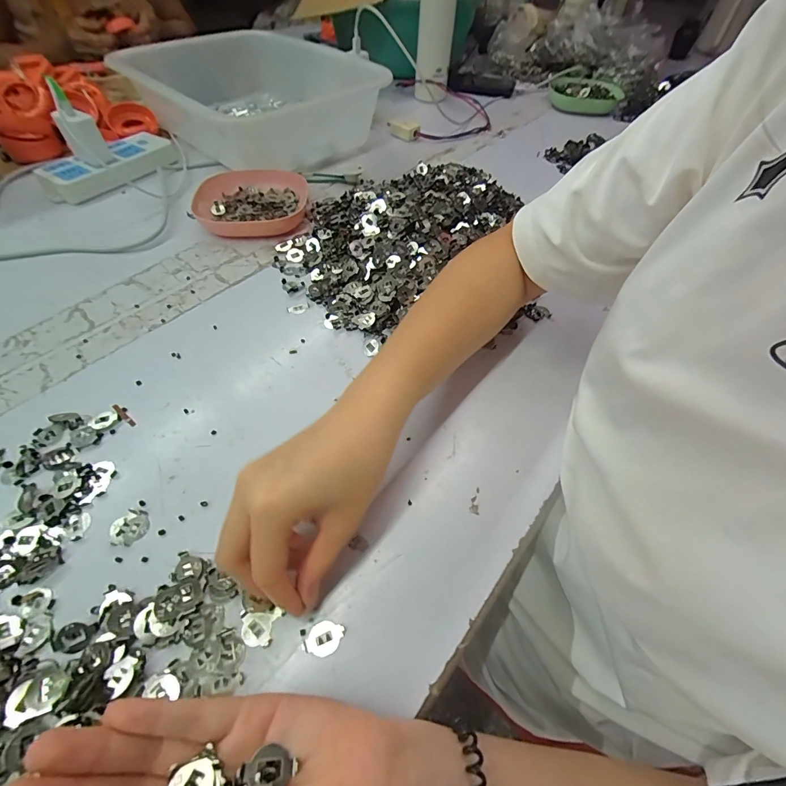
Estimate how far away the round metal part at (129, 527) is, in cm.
25.0
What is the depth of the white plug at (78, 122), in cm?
48.1
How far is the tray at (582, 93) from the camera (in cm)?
77.9
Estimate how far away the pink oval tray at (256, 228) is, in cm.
48.5
